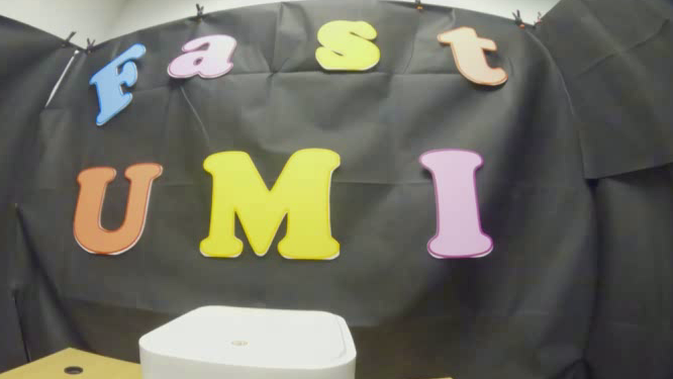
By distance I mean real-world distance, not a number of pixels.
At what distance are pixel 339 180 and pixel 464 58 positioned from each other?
0.588 metres

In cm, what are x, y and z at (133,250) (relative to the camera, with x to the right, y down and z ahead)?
(-54.0, 16.0, 72.8)

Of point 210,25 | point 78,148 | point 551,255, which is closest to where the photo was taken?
point 551,255

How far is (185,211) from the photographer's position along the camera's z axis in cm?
77.5

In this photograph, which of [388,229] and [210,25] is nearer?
[388,229]

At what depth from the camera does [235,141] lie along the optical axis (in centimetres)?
82.6

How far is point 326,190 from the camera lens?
773 mm

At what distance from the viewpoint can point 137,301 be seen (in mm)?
686

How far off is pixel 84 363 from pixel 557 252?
1337 mm

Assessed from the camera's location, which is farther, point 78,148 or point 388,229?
point 78,148

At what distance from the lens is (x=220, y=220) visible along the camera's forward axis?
30.07 inches

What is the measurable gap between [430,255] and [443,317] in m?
0.178

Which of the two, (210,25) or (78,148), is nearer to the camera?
(78,148)

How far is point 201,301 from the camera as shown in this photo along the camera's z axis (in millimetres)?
707

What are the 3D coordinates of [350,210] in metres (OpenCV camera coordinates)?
(0.032, 0.056, 0.760)

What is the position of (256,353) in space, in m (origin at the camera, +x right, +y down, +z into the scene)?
(-0.066, 0.153, 0.230)

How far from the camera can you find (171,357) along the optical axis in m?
0.208

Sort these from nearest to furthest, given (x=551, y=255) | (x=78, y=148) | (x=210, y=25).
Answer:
(x=551, y=255)
(x=78, y=148)
(x=210, y=25)

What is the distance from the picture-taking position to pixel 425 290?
69.1 cm

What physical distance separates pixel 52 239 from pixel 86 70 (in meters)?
0.789

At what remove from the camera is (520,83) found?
80.0cm

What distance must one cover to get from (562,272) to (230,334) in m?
0.815

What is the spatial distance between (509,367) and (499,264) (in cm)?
31.9
